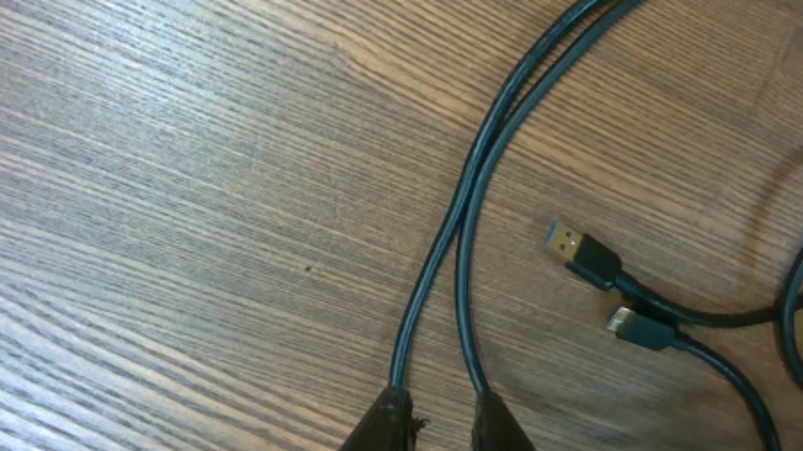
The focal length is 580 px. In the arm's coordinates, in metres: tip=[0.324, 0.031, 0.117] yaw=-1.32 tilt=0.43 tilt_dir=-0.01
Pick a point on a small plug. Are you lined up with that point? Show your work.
Small plug: pixel (579, 250)
Spot straight below the gripper: (404, 287)
Error right in the picture ≈ 0.070 m
Error up in the picture ≈ 0.014 m
Picture right, in the arm's axes = (cos(yaw), sin(yaw)) = (cos(-1.32), sin(-1.32)) = (0.248, -0.969)
Picture up, in the arm's axes = (-sin(yaw), cos(yaw)) = (0.969, 0.248)
Move = error right * picture right + error up * picture up = 0.070 * (0.248, -0.969) + 0.014 * (0.969, 0.248) = (0.031, -0.064) m
New position = tip + move = (0.324, 0.031) + (0.031, -0.064) = (0.355, -0.033) m
Length of the move = sqrt(0.031^2 + (-0.064)^2) = 0.071 m
Lined up (within 0.02 m)? 0.071 >= 0.02, so no
